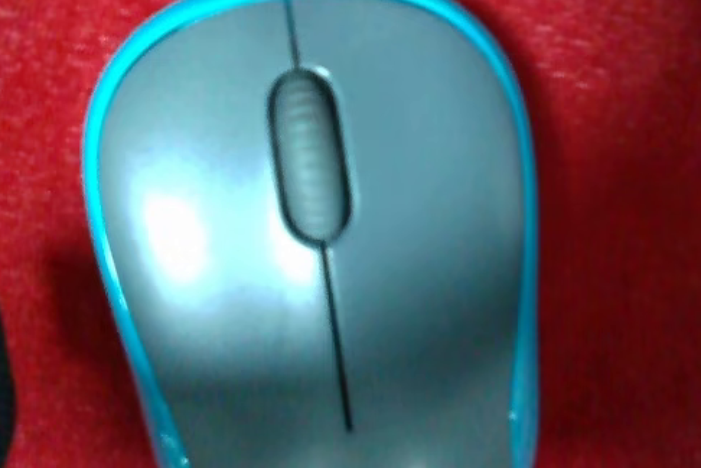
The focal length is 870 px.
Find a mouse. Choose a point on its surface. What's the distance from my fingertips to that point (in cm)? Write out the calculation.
Where the fingertips would meet: pixel (365, 343), depth ~ 12.4 cm
Mouse: pixel (312, 178), depth ~ 10.4 cm
Forward = object depth - fingertip depth = 10.4 - 12.4 = -2.0 cm
Right of the fingertips ~ -0.7 cm
Down from the fingertips ~ -2.4 cm
Total distance = sqrt(forward**2 + right**2 + down**2) = sqrt((-2.0)**2 + (-0.7)**2 + (-2.4)**2) = 3.2 cm
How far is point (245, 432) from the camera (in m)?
0.108
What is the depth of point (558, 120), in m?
0.128
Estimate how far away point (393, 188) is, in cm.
10.6
